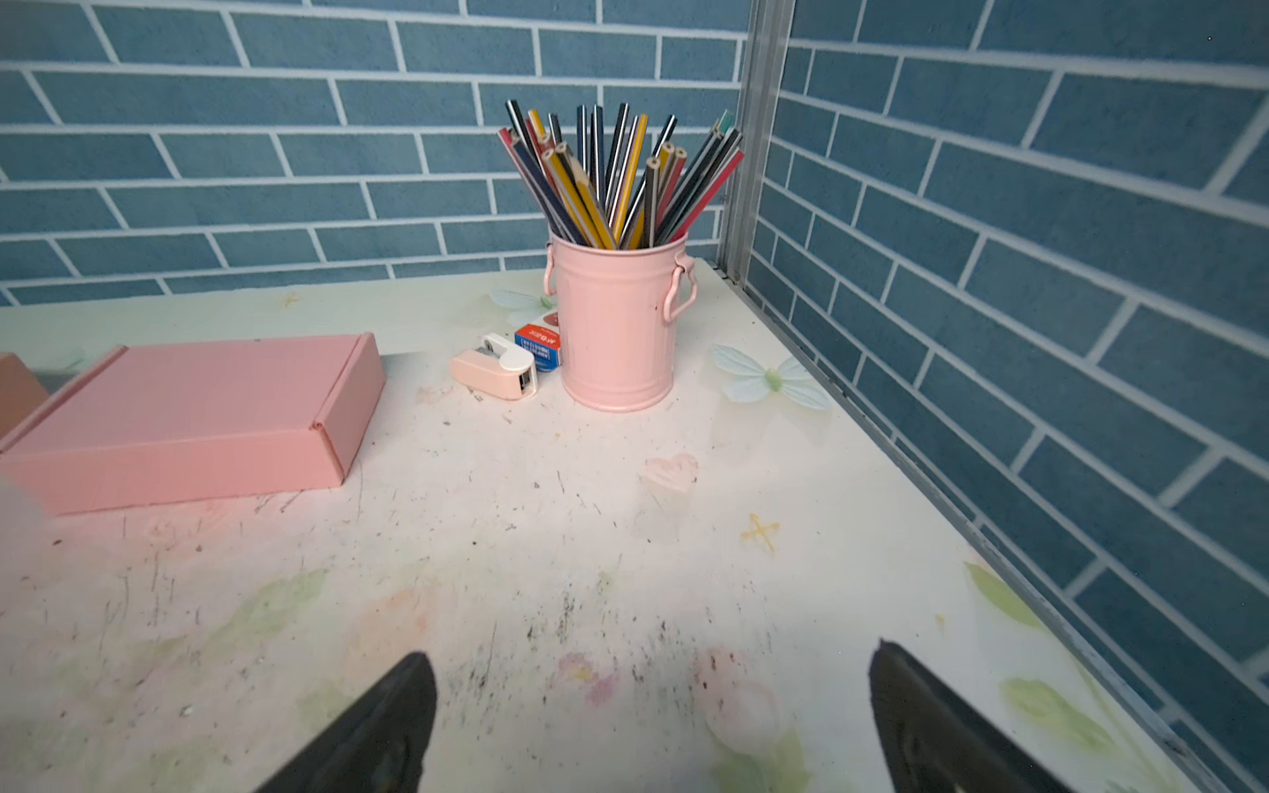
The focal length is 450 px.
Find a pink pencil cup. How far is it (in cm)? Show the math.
Location: (616, 331)
Endpoints: (618, 412), (623, 250)
Apparent span = sqrt((623 - 618)^2 + (412 - 250)^2) = 162 px
Real span: about 11.5 cm
Depth = focal length * real span / apparent span = 450 * 11.5 / 162 = 31.9 cm
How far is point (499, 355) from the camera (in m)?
0.364
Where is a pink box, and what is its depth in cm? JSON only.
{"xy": [186, 413], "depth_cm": 26.1}
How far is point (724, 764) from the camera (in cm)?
18.3
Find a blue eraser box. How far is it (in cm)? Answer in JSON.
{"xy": [538, 342], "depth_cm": 38.4}
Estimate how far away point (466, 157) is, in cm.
48.0
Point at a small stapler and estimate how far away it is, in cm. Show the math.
Location: (493, 367)
Endpoints: (461, 353), (536, 380)
Apparent span = sqrt((536 - 461)^2 + (380 - 353)^2) = 80 px
Real span: about 6.2 cm
Depth = focal length * real span / apparent span = 450 * 6.2 / 80 = 34.9 cm
